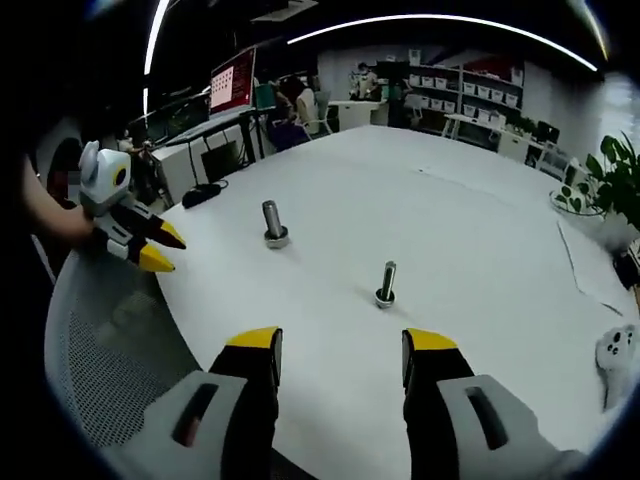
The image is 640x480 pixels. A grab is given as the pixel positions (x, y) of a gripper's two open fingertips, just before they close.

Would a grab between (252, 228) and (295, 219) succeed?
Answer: Yes

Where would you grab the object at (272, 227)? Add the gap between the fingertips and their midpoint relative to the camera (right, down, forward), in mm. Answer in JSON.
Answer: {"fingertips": [[259, 220], [288, 224]], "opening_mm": 49, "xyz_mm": [-82, -23, 287]}

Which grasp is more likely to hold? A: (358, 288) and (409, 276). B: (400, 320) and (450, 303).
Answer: A

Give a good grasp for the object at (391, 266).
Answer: [[363, 274], [411, 298]]

